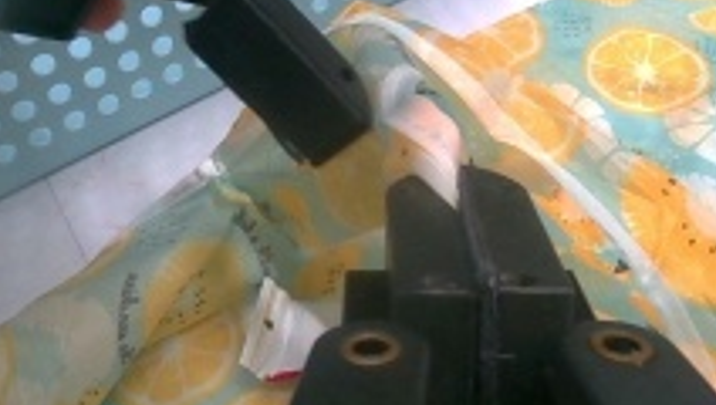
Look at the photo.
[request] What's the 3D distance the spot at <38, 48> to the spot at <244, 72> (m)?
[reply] 0.152 metres
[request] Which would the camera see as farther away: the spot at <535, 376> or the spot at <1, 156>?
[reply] the spot at <1, 156>
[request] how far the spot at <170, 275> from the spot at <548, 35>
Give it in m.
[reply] 0.196 metres
